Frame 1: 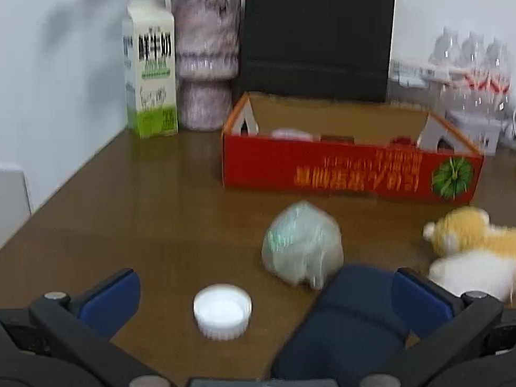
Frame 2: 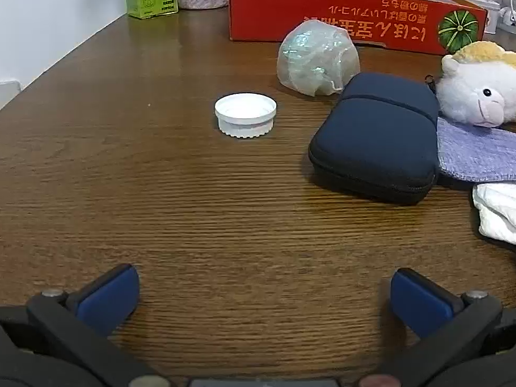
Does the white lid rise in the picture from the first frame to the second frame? yes
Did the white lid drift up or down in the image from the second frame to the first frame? down
